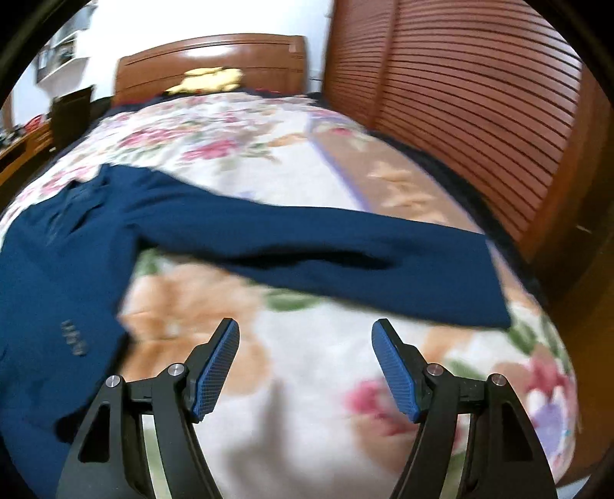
Q: What distance separates the spot at x=395, y=425 from the camera? Answer in a sentence.
A: Along the camera's viewing axis, the spot at x=395, y=425 is 104 mm out.
Q: Does the spot at x=184, y=153 or the spot at x=291, y=213 sit farther from the camera? Answer in a sentence.
A: As for the spot at x=184, y=153 and the spot at x=291, y=213, the farther away is the spot at x=184, y=153.
Q: which is deeper the spot at x=288, y=316 or the spot at x=257, y=198
Answer in a sentence.
A: Given the spot at x=288, y=316 and the spot at x=257, y=198, the farther one from the lens is the spot at x=257, y=198.
Q: Find the distance between the spot at x=296, y=271 and the camera. Answer in a sentence.
A: The distance from the camera to the spot at x=296, y=271 comes out to 182 mm.
Q: Let me know whether the spot at x=345, y=265 is farther from the camera than 300 mm.
A: no
Q: Roughly how far is the spot at x=345, y=265 from the spot at x=288, y=316 in the actual scene? Answer in a sentence.
A: The straight-line distance between the spot at x=345, y=265 and the spot at x=288, y=316 is 60 mm.
